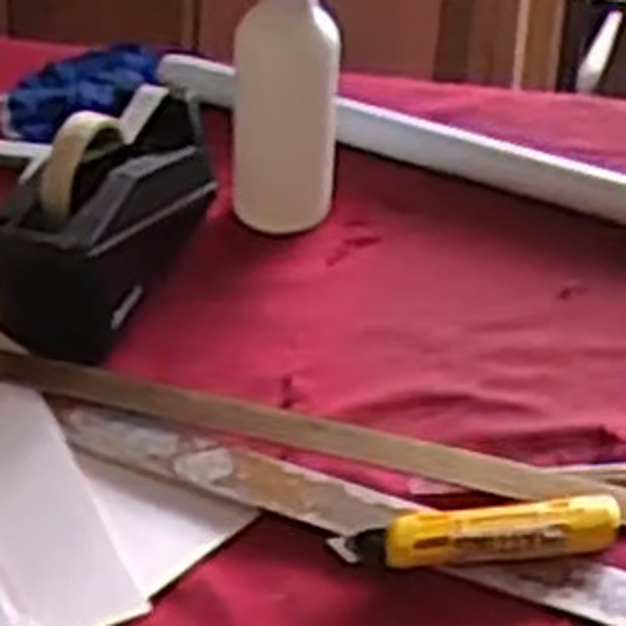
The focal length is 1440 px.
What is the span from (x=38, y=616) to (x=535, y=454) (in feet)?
0.988

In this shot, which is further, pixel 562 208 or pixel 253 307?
pixel 562 208

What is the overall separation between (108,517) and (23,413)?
9.4 centimetres

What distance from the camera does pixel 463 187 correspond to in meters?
1.070

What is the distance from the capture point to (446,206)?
1.059 m

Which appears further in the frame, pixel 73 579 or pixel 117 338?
pixel 117 338

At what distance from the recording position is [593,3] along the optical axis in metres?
2.349

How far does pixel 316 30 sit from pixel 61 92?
0.281m

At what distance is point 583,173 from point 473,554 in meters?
0.394

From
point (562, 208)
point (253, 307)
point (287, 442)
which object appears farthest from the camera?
point (562, 208)

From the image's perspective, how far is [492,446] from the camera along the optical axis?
85.2 centimetres

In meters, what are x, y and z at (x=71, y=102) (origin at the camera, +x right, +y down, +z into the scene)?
(-0.189, -0.164, 1.136)

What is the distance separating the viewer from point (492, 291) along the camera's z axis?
3.150 feet

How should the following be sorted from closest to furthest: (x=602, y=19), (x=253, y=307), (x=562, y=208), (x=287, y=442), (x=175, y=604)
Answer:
(x=175, y=604), (x=287, y=442), (x=253, y=307), (x=562, y=208), (x=602, y=19)

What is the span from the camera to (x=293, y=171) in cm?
101.6

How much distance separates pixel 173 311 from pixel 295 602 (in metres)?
0.242

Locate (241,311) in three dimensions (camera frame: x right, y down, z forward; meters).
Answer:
(-0.047, 0.000, 0.938)

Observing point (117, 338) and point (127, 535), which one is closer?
point (127, 535)

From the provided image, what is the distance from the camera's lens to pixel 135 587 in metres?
0.752

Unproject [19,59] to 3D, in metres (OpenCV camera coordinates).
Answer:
(-0.244, -0.211, 1.207)

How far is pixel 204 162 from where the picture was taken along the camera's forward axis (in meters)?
1.017

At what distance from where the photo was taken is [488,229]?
1.029 m

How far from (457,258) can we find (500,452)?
0.191 metres
